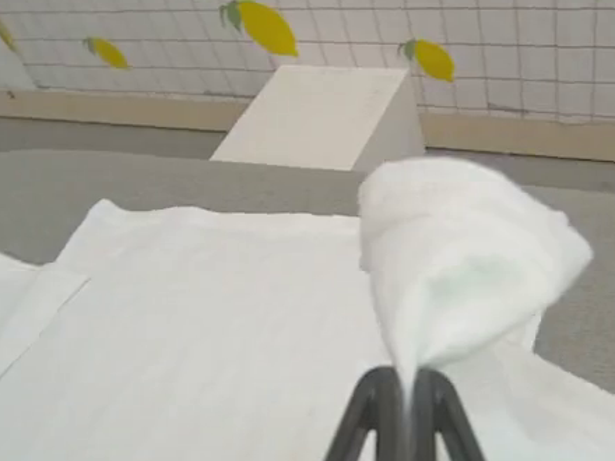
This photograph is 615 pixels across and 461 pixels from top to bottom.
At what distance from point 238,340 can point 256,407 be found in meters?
0.054

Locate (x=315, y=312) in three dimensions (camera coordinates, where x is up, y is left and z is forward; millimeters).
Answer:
(-50, -6, 420)

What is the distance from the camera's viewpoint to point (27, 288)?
20.17 inches

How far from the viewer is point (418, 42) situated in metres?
0.979

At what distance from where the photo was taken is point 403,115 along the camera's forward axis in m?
1.014

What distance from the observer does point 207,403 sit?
0.390m

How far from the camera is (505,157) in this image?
3.391 feet

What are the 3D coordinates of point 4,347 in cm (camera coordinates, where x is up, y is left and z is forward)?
(-7.8, 19.9, 47.0)

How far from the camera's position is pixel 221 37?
1.131 meters

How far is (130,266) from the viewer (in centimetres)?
50.4

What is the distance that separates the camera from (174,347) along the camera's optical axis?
16.94 inches

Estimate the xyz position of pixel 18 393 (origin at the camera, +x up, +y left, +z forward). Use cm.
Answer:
(-10.2, 17.9, 43.9)

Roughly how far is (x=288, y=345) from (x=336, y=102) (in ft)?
2.118

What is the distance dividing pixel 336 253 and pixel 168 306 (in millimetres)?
115

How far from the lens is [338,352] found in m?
0.390

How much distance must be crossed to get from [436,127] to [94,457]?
2.643 feet
